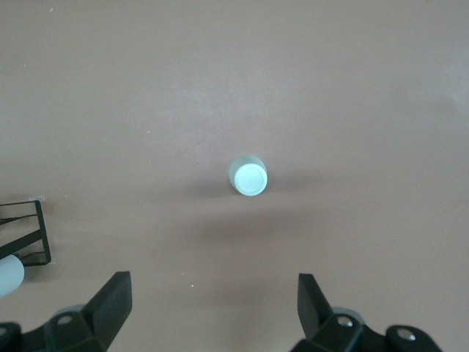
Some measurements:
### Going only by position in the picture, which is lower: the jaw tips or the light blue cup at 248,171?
the jaw tips

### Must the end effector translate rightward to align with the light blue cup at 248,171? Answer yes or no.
yes

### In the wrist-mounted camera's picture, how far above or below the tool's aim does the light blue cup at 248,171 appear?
33 mm up

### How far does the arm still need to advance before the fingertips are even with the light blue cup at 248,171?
roughly 305 mm

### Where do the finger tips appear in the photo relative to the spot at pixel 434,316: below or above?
above

